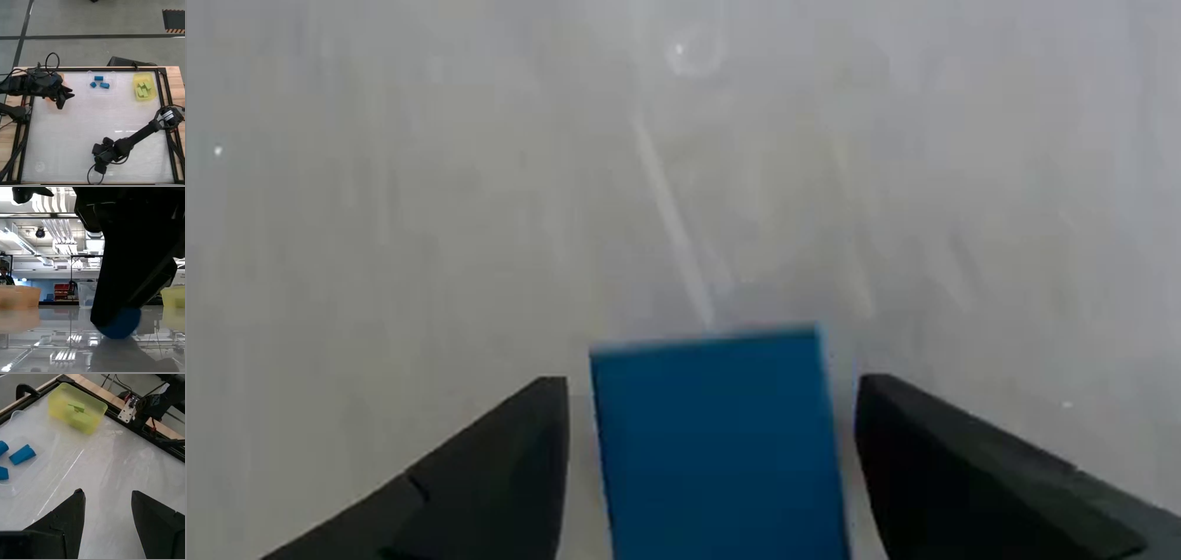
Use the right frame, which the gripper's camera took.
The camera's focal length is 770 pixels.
Q1. How far to the left or right of where the gripper is pointing is the darker blue block at [721, 492] (cm)? Leave out the unit. Count right as positive.
A1. -0.3

Q2. Report the depth value at the darker blue block at [721, 492]. Use cm. Leave out the unit.
A2. 8.9

